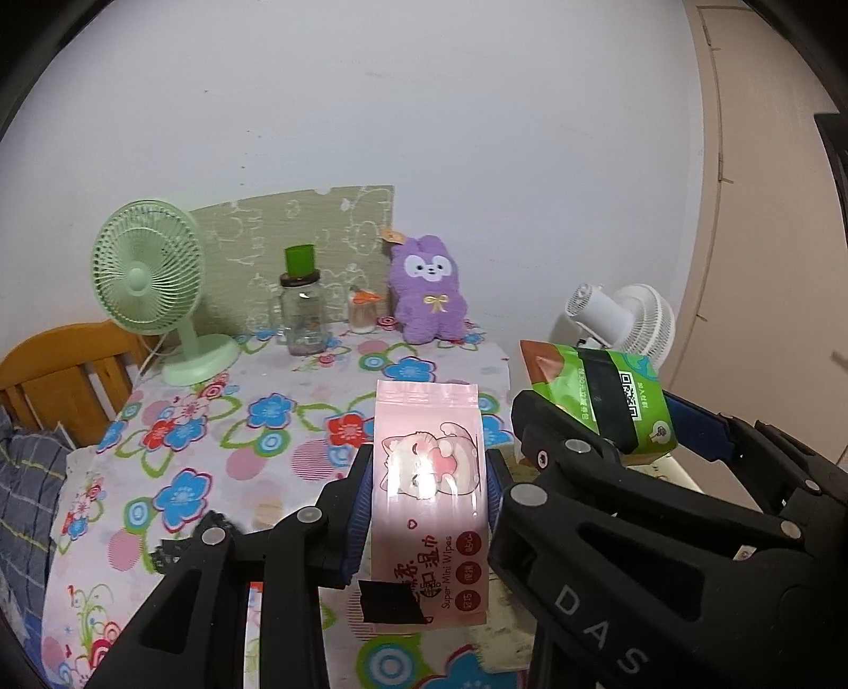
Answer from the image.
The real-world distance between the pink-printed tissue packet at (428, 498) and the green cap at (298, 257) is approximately 18.9 inches.
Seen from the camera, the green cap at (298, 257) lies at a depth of 18.6 inches.
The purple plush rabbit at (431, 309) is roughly 4.6 inches across.
